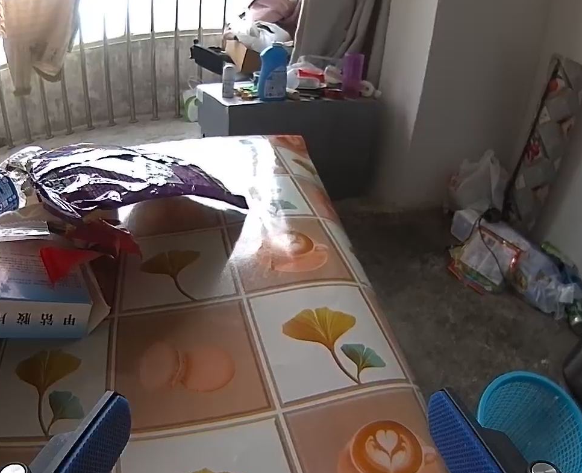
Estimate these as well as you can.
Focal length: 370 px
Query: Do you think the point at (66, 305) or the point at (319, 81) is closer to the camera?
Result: point at (66, 305)
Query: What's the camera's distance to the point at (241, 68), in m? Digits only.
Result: 1.59
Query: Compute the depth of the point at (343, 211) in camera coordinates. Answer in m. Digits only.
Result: 1.37
